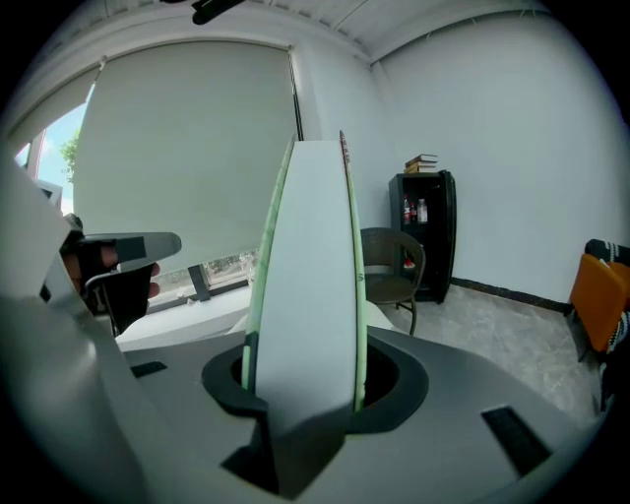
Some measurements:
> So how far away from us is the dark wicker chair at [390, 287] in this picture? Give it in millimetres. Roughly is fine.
~743mm
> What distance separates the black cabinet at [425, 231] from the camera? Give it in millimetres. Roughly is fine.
~1038mm
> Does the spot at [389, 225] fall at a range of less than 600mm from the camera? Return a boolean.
false
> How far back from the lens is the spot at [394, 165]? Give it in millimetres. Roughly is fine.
~1402mm
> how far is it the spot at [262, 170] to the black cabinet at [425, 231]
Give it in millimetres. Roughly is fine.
~1343mm
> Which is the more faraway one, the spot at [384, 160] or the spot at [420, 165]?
the spot at [384, 160]
